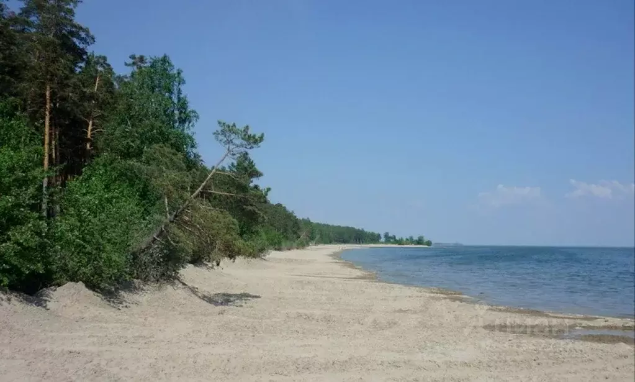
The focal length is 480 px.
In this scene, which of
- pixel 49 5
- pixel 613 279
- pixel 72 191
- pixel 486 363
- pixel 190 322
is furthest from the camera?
pixel 613 279

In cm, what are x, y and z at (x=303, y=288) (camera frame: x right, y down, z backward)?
(-79, 564, -2802)

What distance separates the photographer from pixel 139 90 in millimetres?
29109

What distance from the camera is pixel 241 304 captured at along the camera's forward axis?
64.7 ft

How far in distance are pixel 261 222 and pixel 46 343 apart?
1386cm

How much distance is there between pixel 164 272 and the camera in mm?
19609

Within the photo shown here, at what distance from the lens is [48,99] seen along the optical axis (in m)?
20.1

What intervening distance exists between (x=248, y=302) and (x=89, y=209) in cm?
738

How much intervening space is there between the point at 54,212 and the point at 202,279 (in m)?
9.50

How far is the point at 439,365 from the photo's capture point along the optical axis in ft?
38.3

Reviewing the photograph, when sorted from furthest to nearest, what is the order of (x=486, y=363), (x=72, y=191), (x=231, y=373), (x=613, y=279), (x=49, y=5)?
(x=613, y=279), (x=49, y=5), (x=72, y=191), (x=486, y=363), (x=231, y=373)

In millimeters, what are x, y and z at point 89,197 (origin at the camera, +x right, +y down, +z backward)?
(-7879, 214, -16703)

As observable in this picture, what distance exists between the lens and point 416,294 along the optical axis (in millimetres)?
27875

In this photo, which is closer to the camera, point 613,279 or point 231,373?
point 231,373

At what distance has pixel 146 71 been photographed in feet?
96.3

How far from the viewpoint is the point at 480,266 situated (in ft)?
223

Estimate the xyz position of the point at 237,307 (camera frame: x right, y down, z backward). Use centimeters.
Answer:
(-313, 454, -1894)

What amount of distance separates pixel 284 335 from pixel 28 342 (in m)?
6.43

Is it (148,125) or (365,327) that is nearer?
(365,327)

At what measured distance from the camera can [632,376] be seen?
12.1 m

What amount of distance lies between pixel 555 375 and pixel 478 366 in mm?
1801

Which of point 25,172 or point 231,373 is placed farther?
point 25,172

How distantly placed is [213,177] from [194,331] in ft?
27.7
